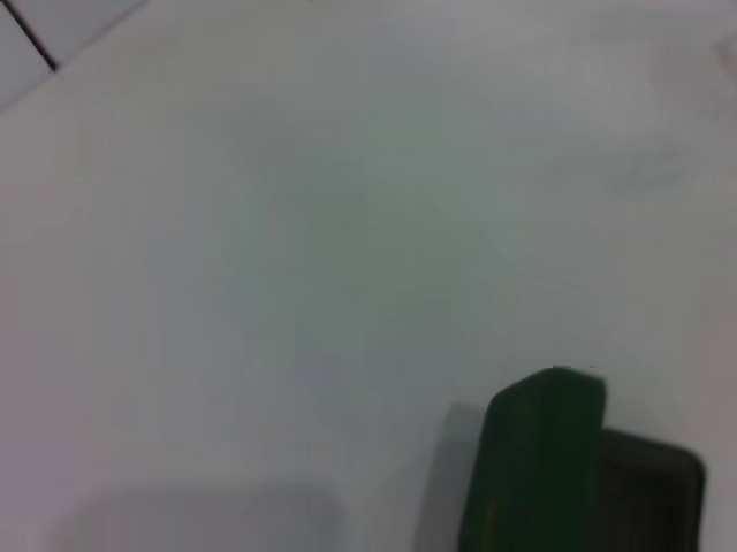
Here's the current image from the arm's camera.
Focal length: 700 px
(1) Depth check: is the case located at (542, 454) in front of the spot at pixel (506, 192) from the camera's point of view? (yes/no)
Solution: Yes
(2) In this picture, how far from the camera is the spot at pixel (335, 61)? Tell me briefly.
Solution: The spot at pixel (335, 61) sits about 366 millimeters away.
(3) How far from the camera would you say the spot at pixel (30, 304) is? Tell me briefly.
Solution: About 321 millimeters from the camera.
